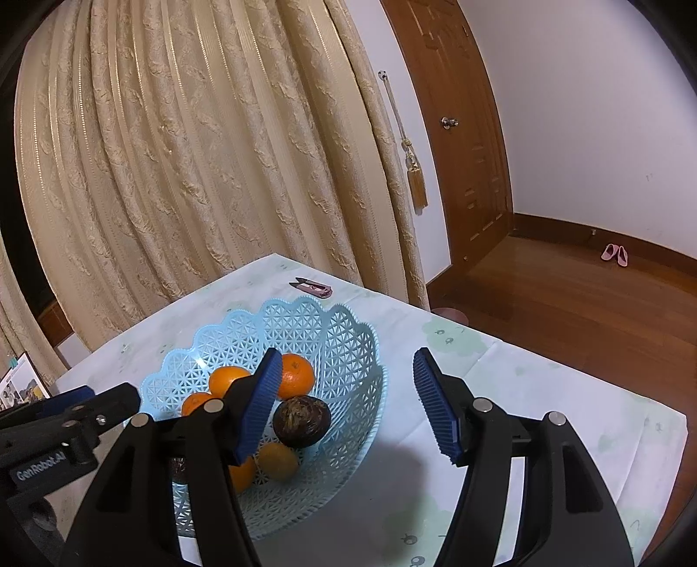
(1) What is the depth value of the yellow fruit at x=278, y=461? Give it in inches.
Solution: 5.3
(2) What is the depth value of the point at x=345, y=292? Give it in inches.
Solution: 13.4
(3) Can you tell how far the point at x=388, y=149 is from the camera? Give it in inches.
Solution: 32.0
